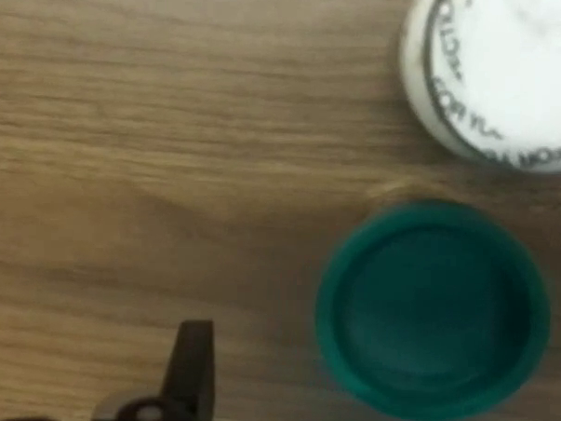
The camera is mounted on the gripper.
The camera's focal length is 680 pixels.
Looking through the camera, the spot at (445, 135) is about 12 cm away.
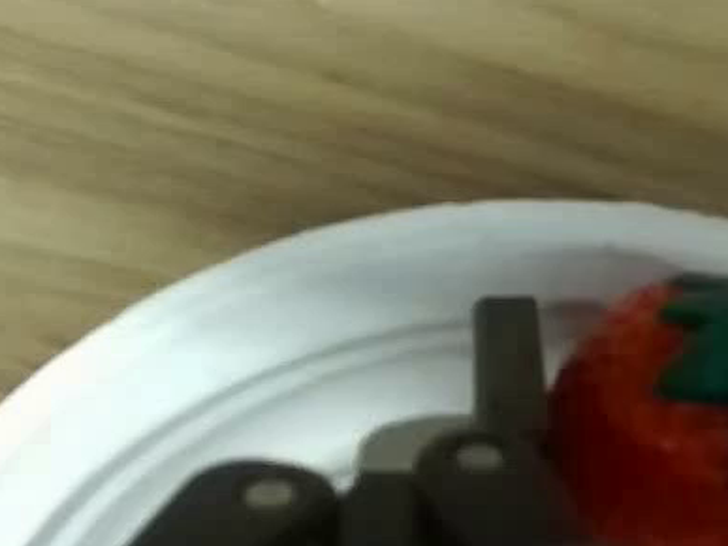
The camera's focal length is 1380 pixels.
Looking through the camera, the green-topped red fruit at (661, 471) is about 15 cm away.
